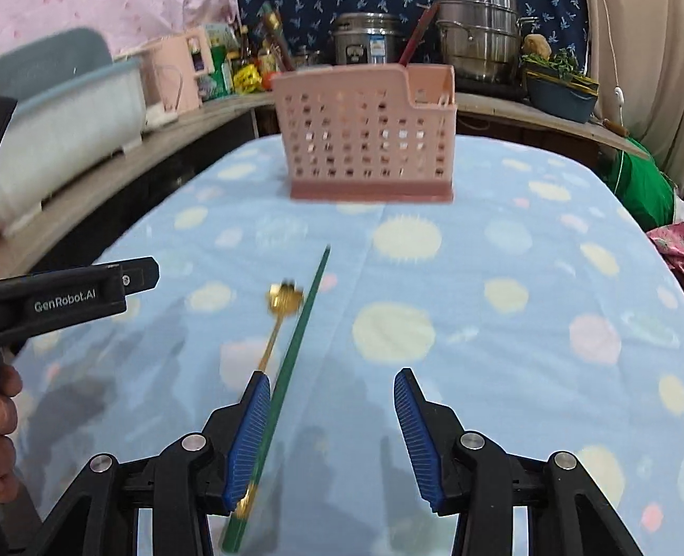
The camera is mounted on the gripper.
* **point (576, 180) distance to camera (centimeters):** 39.8
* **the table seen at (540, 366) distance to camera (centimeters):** 17.4
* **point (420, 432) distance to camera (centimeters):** 8.3
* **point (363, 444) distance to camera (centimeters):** 15.4
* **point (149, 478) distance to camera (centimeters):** 6.1
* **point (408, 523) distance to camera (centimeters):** 11.8
